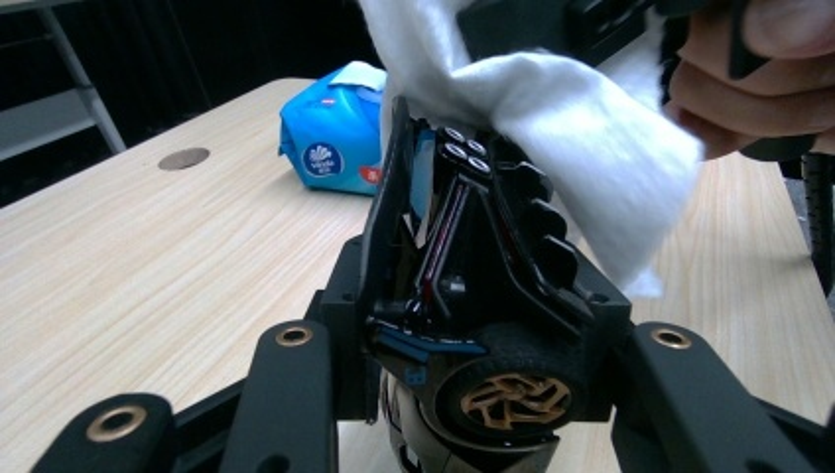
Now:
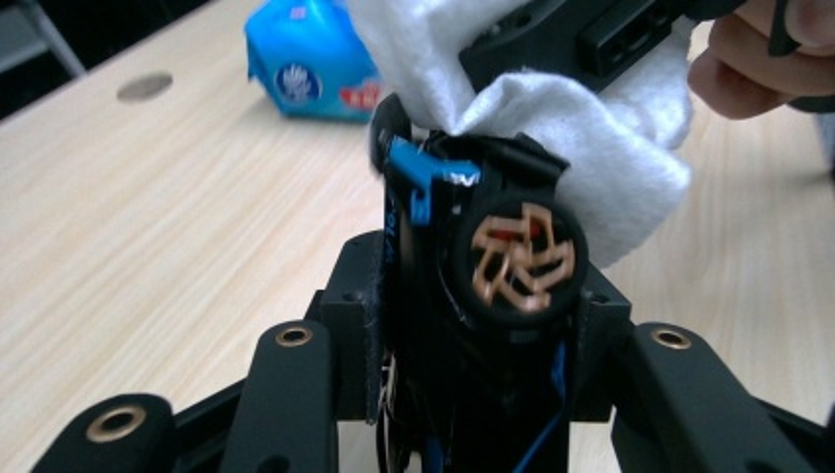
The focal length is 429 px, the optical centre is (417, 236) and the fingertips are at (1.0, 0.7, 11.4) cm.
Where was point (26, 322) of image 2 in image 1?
[49, 362]
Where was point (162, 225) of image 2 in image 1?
[187, 279]
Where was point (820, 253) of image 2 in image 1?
[806, 331]
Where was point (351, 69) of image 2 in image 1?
[370, 151]
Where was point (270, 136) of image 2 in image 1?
[293, 205]
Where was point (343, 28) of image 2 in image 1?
[367, 116]
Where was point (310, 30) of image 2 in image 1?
[338, 116]
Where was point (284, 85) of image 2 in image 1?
[310, 162]
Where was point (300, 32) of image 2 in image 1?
[329, 117]
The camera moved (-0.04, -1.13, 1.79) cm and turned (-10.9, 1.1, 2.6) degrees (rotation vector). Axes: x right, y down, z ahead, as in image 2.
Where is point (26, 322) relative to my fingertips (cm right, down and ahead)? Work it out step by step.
Match in image 1: (49, 362)
Lens distortion: small
Without the rotation = (49, 362) rotated by (10.9, -1.1, -2.6) degrees = (54, 295)
Parallax in x = 54 - 26 = 28 px
Pixels from centre = 54 - 417 = -363 px
Depth = (focal length · move right - pixels from centre · move ahead) / parallax = (429 · (-0.04) - (-363) · 1.79) / 28 = (-17.16 - (-649.77)) / 28 = 632.61 / 28 = 22.6 cm
Right of the camera ≈ -20.8 cm
Down from the camera ≈ 4.5 cm
From the fingertips = (right, down, depth) - fingertips = (-20.8, 4.5, 22.6) - (1.0, 0.7, 11.4) = (-21.8, 3.8, 11.2) cm
Is that point where the fingertips would close? no
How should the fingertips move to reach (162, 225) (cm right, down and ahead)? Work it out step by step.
Match in image 1: (187, 279)
Lens distortion: small
Without the rotation = (187, 279) rotated by (10.9, -1.1, -2.6) degrees = (177, 208)
Parallax in y = 208 - 225 = -17 px
Pixels from centre = 208 - 236 = -28 px
Depth = (focal length · move down - pixels from centre · move ahead) / parallax = (429 · (-1.13) - (-28) · 1.79) / (-17) = (-484.77 - (-50.12)) / (-17) = -434.65 / (-17) = 25.6 cm
Right of the camera ≈ -15.4 cm
Down from the camera ≈ -0.7 cm
From the fingertips = (right, down, depth) - fingertips = (-15.4, -0.7, 25.6) - (1.0, 0.7, 11.4) = (-16.4, -1.4, 14.2) cm
Is that point where the fingertips would close? no
